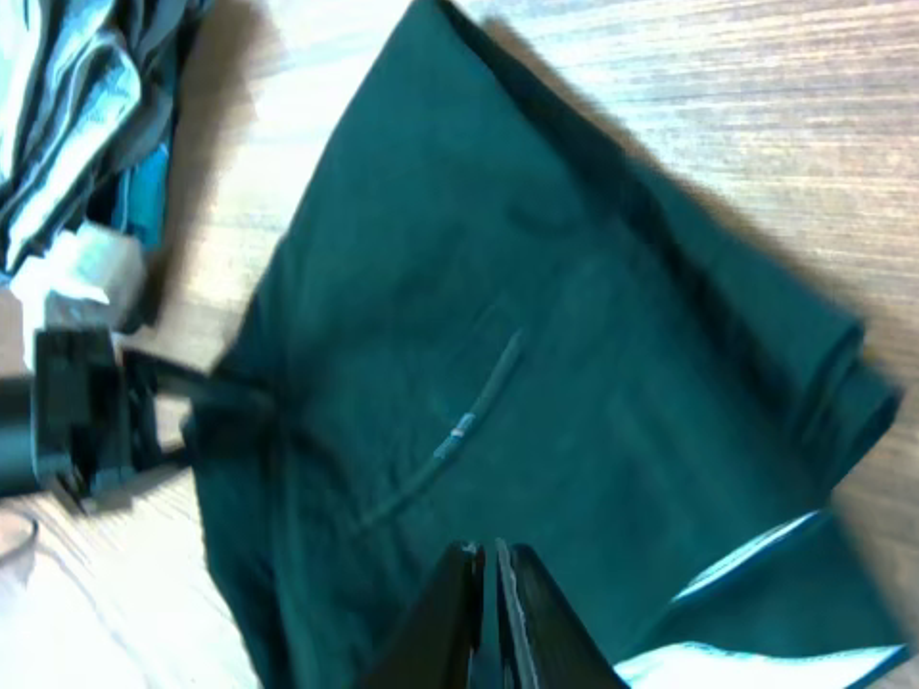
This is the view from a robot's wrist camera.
Query: what's the side-to-side gap from the fingers to the dark cloth at (505,283)
(Unit: millimeters)
Result: Right 5 mm.
Query: How far must you still advance to be level with the dark cloth at (505,283)? (Unit: millimeters)
Result: ~168 mm.
